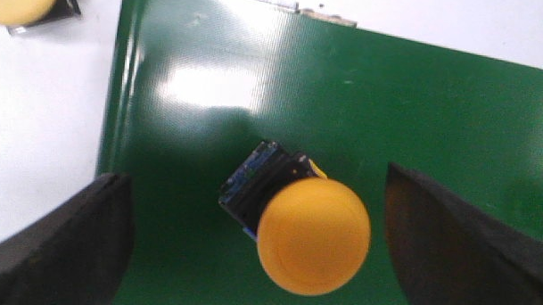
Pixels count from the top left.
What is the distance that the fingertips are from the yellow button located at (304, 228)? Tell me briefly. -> It measures 2.3 cm.
